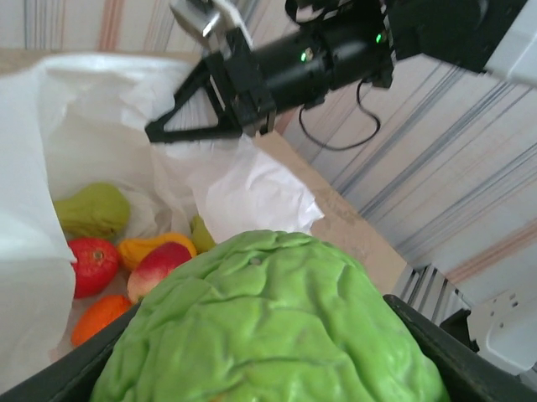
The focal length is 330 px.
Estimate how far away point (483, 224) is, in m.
0.637
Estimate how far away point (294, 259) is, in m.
0.078
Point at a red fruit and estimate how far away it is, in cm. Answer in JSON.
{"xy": [92, 265], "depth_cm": 30.5}
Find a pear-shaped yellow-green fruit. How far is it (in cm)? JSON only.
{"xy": [92, 209], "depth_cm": 34.0}
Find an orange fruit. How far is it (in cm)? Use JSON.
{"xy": [99, 317], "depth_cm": 28.7}
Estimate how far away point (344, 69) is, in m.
0.252
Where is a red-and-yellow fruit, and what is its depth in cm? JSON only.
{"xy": [158, 267], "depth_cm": 30.0}
